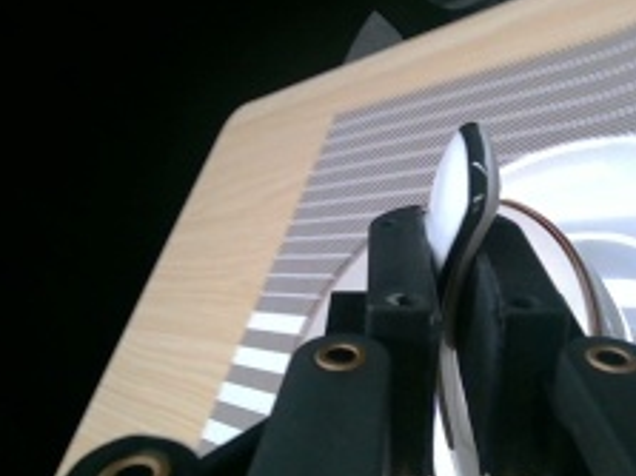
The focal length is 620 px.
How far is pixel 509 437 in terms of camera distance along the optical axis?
0.248 feet

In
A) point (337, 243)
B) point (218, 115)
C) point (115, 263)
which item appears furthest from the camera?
point (218, 115)

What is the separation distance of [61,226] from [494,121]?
0.865 metres

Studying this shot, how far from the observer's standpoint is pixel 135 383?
475 millimetres

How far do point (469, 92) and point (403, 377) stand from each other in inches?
11.38

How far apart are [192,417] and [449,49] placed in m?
0.278

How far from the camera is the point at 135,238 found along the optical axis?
108.7 centimetres

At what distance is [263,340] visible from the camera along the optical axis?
1.231ft

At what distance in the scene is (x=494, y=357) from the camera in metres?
0.075

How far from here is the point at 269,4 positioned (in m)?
1.208

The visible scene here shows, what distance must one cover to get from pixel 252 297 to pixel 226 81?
839 millimetres

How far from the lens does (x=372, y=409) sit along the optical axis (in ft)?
0.206

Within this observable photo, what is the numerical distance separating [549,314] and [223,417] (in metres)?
0.322

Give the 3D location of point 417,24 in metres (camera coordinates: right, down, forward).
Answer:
(0.240, -0.514, 1.452)

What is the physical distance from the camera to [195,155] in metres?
1.144

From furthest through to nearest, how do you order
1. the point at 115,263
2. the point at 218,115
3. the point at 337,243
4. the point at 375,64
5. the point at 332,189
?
1. the point at 218,115
2. the point at 115,263
3. the point at 375,64
4. the point at 332,189
5. the point at 337,243

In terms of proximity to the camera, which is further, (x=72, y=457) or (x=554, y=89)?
(x=72, y=457)

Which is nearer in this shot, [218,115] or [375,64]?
[375,64]

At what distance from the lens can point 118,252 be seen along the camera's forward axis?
1.072 metres

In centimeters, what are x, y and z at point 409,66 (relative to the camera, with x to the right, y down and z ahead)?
(6.0, -11.3, 40.2)

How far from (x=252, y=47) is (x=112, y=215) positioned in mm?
414

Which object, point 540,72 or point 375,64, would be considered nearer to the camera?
point 540,72

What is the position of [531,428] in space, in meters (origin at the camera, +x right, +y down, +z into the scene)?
(0.026, 0.023, 0.075)
